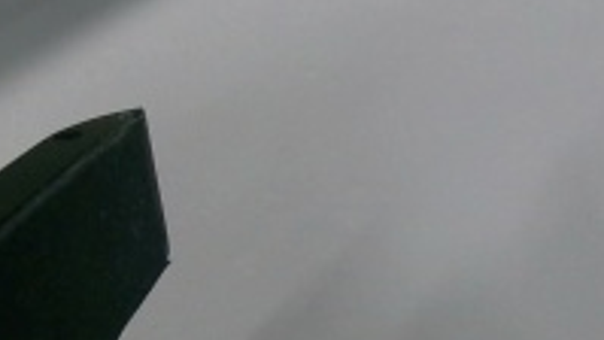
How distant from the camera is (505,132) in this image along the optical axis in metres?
0.150

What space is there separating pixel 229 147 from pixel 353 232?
36mm

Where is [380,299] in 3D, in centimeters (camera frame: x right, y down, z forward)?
(1.6, 2.6, 13.2)

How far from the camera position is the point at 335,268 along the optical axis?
13.7 centimetres

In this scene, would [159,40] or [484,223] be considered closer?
[484,223]

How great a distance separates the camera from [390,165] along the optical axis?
0.149 metres

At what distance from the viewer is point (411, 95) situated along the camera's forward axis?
0.158 meters

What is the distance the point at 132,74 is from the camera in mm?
171

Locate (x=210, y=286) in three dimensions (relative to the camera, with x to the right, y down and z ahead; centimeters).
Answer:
(-1.8, 2.4, 13.8)

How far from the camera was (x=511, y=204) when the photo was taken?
0.459 ft

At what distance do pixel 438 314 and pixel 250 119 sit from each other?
64 mm

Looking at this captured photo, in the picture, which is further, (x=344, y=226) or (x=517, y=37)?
(x=517, y=37)

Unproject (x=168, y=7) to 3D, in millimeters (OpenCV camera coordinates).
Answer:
(-34, -43, 182)

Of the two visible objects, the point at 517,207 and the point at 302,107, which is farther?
the point at 302,107

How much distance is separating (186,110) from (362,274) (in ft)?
0.196

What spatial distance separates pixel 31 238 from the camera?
7.5 centimetres

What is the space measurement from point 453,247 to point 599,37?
0.073 metres

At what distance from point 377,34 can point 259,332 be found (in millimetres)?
82

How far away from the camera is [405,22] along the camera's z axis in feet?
0.560

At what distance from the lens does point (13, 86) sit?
0.172 meters

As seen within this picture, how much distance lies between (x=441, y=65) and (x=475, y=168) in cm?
3.1
